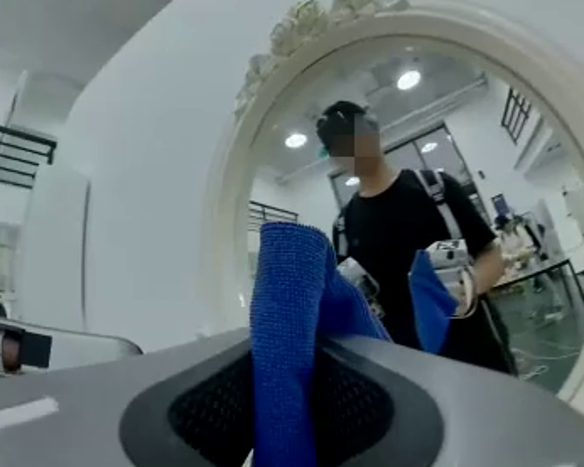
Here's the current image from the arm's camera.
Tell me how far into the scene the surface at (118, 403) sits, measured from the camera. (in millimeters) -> roughly 48 mm
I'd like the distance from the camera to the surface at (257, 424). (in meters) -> roughly 0.082 m
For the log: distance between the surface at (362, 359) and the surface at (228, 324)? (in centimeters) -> roughly 31.6 cm
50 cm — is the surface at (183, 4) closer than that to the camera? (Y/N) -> N
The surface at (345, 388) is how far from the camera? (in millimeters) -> roughly 78 mm
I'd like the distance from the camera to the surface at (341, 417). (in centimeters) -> roughly 7.9 cm
